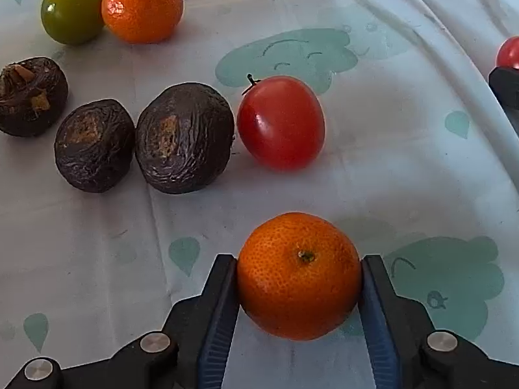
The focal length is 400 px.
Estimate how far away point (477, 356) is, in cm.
6.9
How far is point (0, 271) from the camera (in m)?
0.120
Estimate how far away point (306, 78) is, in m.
0.180
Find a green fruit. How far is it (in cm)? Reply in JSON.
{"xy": [73, 20], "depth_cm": 16.5}
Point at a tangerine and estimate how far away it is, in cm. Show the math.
Position in the image: (296, 266)
Edge pixels: (283, 337), (313, 215)
Span in the image = sqrt((313 - 283)^2 + (337 - 215)^2) = 126 px
Real span: about 3.6 cm
Distance = focal length * real span / span in the image = 400 * 3.6 / 126 = 11.4 cm
